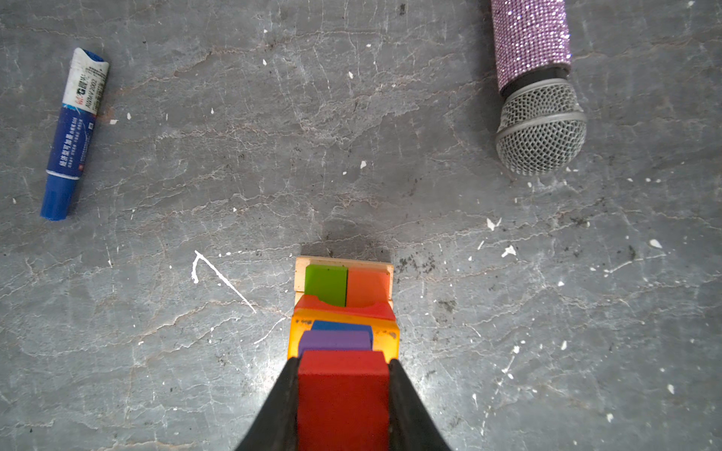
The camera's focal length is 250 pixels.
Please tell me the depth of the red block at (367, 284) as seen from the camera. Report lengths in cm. 17.6 cm
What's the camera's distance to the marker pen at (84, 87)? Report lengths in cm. 20.0 cm
